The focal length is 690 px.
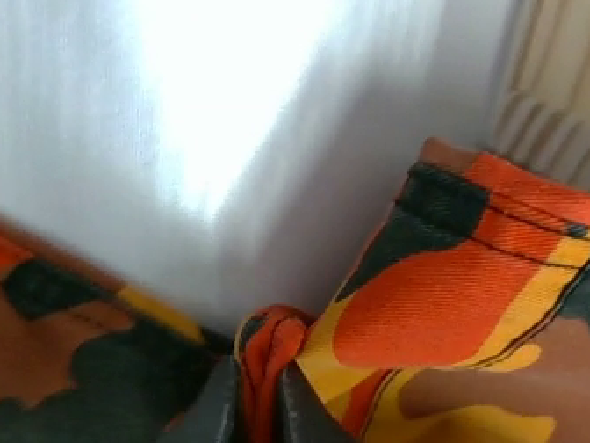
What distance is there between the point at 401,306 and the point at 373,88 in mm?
49

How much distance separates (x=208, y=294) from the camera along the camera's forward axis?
15.8 centimetres

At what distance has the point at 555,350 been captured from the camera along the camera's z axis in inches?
5.70

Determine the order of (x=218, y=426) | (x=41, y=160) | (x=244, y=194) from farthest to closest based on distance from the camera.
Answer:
(x=244, y=194) → (x=41, y=160) → (x=218, y=426)

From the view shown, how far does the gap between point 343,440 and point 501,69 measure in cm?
10.5

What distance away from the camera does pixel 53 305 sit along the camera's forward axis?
134mm

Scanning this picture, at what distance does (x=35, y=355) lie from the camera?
133mm

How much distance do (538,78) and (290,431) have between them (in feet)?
0.331

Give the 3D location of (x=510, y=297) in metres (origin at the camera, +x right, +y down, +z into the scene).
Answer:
(0.042, 0.015, 0.135)

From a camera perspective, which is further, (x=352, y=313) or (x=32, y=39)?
(x=352, y=313)

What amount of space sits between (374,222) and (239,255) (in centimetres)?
3.6

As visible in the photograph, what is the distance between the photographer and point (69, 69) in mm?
123

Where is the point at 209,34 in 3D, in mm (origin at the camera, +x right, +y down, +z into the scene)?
(-16, -35, 132)

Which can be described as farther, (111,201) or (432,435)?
(432,435)

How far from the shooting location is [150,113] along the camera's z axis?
0.437 feet

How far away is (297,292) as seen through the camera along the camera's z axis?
0.170m

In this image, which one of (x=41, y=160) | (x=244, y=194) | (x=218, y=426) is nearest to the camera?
(x=218, y=426)

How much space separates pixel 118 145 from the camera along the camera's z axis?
0.133m

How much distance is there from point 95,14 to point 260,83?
0.115ft

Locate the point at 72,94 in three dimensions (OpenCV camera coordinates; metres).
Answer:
(-0.040, -0.023, 0.125)

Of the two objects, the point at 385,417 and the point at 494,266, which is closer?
the point at 494,266

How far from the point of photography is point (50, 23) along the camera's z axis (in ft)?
0.389

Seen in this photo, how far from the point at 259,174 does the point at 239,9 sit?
0.034 m
